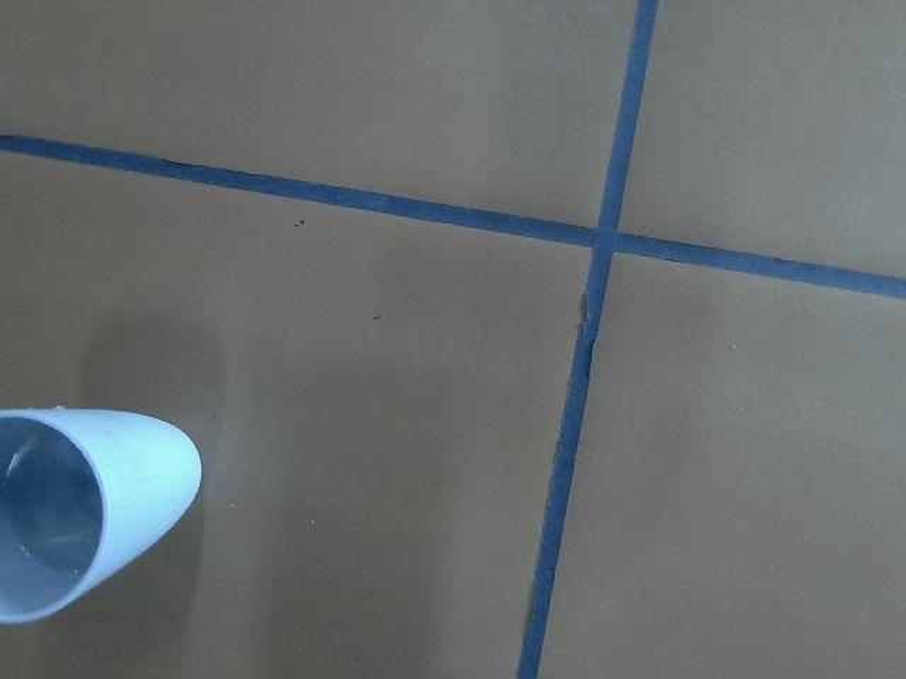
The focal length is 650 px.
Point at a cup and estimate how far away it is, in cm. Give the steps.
Pixel: (115, 501)
Opposite edges: (100, 410), (100, 582)
Size in the image = 582 - 410 = 172 px
True size ~ 7.0 cm
Distance = focal length * true size / size in the image = 650 * 7.0 / 172 = 26.5 cm
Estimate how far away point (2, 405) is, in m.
0.353
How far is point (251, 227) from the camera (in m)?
0.349
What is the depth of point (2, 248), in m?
0.356
